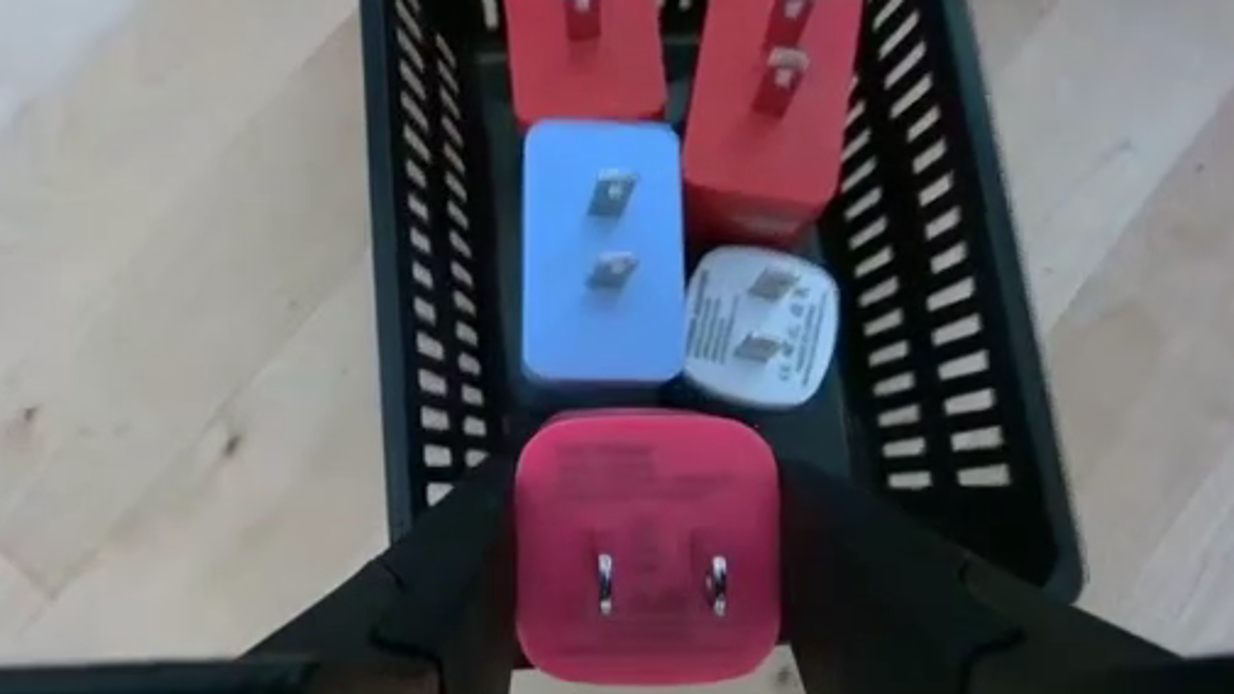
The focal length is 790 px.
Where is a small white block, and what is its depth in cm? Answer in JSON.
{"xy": [758, 338], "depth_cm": 14.2}
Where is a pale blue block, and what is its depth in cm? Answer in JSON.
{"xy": [599, 255], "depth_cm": 12.8}
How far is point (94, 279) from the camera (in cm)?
19.7
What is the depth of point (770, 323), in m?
0.15
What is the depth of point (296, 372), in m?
0.19
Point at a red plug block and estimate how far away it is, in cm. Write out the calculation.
Location: (643, 546)
Endpoints: (647, 409), (647, 685)
Size in the image = 685 - 409 = 276 px
True size ≈ 3.3 cm
Distance = focal length × true size / size in the image = 790 × 3.3 / 276 = 9.4 cm
